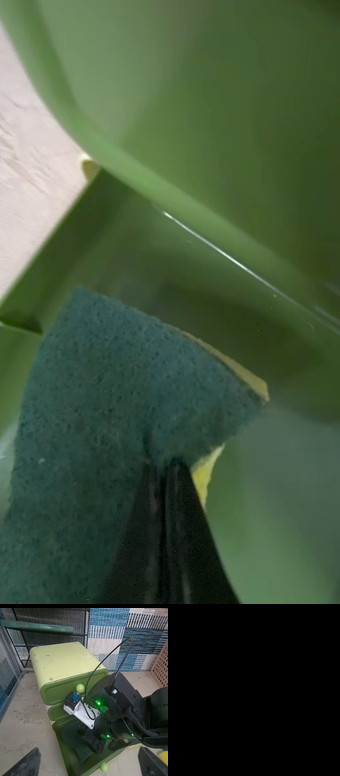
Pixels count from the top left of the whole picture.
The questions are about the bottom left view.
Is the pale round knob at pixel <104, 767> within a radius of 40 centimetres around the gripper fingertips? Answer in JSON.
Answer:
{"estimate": true}
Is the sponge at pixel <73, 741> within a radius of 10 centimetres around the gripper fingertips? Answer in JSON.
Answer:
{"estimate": false}
